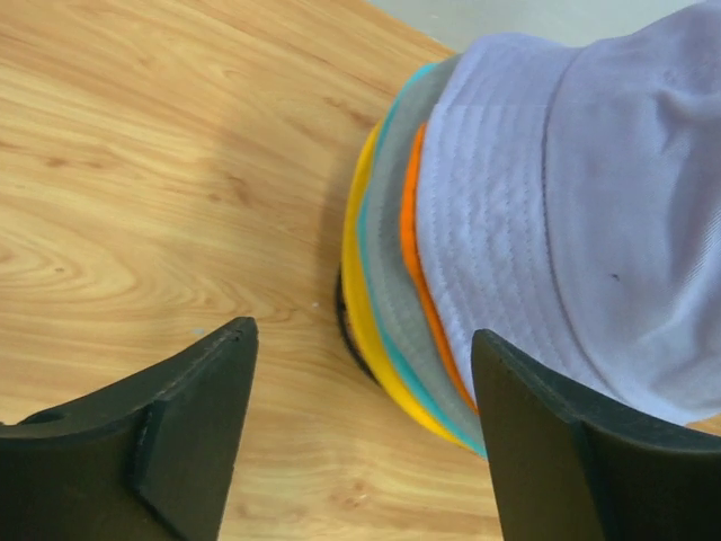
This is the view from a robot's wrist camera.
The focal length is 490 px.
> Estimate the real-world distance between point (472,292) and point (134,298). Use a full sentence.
Point (472,292) and point (134,298) are 21.3 centimeters apart.
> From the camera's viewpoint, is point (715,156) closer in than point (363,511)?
Yes
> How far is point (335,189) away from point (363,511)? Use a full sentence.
Measured point to point, point (335,189) and point (363,511) are 23.5 centimeters apart.
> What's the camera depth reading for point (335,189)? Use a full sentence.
From the viewpoint of this photo, point (335,189) is 38.7 centimeters away.
